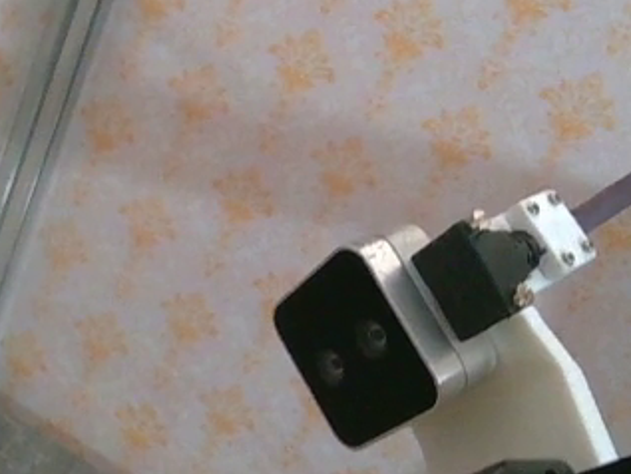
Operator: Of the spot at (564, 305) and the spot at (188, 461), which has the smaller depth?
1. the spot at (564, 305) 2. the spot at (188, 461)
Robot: 1
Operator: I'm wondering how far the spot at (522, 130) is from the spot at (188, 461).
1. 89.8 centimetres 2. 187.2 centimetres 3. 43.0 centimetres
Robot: 3
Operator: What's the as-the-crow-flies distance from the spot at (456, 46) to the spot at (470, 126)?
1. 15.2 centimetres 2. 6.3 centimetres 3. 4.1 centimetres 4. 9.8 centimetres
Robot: 2
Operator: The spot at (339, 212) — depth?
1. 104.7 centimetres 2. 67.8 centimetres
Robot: 2
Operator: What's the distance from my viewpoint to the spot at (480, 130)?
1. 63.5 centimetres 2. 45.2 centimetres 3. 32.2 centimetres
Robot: 1
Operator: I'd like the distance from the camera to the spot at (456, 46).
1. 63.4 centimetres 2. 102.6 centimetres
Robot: 1
